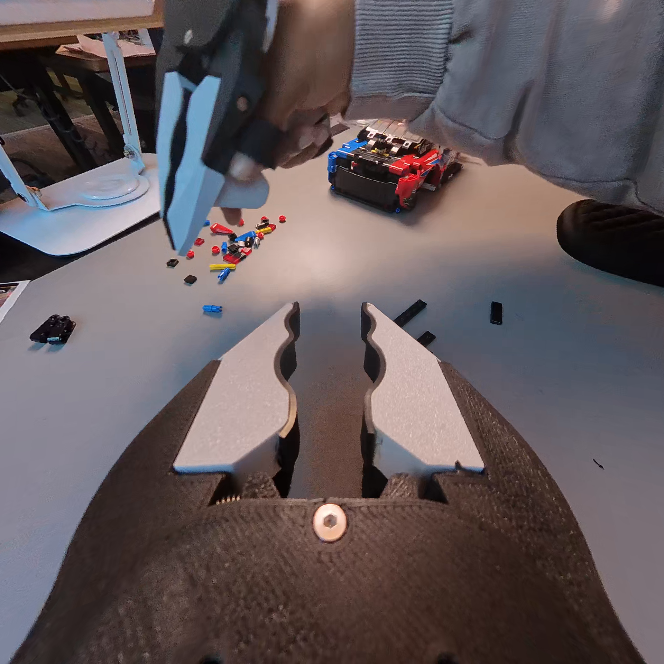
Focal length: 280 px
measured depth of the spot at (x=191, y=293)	24.3 cm
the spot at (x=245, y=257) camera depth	27.6 cm
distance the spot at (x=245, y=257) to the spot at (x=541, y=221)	33.8 cm
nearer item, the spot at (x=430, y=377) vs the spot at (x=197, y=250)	the spot at (x=430, y=377)
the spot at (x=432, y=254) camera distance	28.4 cm
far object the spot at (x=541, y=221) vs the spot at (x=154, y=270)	the spot at (x=541, y=221)
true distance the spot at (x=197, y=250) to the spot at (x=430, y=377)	27.4 cm
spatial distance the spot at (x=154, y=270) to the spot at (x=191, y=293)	5.3 cm
